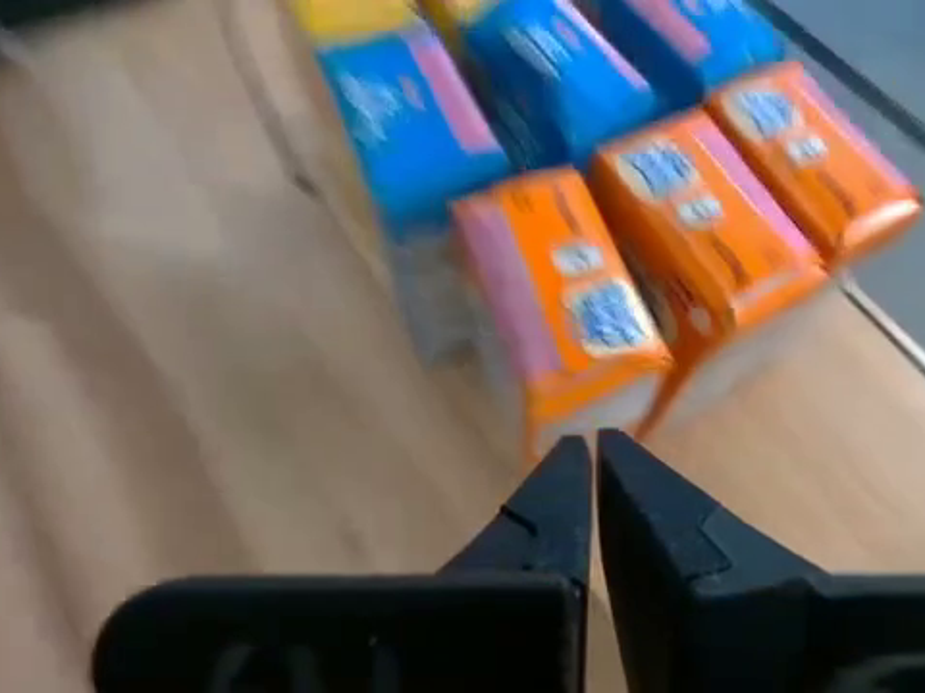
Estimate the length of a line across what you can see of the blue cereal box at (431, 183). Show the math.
Real size: about 4.2 cm
Edge pixels: (375, 203), (506, 158)
Size in the image = sqrt((506 - 375)^2 + (203 - 158)^2) = 139 px
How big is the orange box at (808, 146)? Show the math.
Real size: about 7.1 cm
Edge pixels: (752, 75), (884, 243)
Size in the image = sqrt((884 - 752)^2 + (243 - 75)^2) = 214 px
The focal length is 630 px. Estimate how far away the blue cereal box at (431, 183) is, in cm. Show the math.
Distance from the camera = focal length * real size / size in the image = 630 * 4.2 / 139 = 19.0 cm
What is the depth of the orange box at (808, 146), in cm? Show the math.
Distance from the camera = focal length * real size / size in the image = 630 * 7.1 / 214 = 20.9 cm
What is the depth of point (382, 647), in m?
0.036
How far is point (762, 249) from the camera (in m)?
0.182
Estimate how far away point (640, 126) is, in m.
0.205
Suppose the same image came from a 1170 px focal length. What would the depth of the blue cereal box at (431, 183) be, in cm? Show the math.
Distance from the camera = focal length * real size / size in the image = 1170 * 4.2 / 139 = 35.4 cm
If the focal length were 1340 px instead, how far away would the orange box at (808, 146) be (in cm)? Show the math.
Distance from the camera = focal length * real size / size in the image = 1340 * 7.1 / 214 = 44.5 cm
